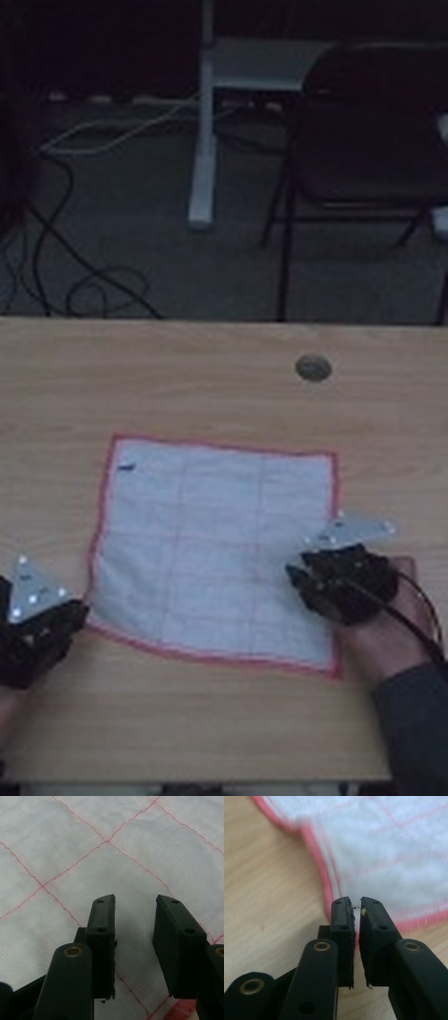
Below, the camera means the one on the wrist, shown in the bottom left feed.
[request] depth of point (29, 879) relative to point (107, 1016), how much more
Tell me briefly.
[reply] Looks like 26 mm.
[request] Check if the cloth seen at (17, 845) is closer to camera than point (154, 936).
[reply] Nope.
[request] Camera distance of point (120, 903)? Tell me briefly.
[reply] Maybe 121 mm.
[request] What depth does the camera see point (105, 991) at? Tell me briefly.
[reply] Estimated at 74 mm.
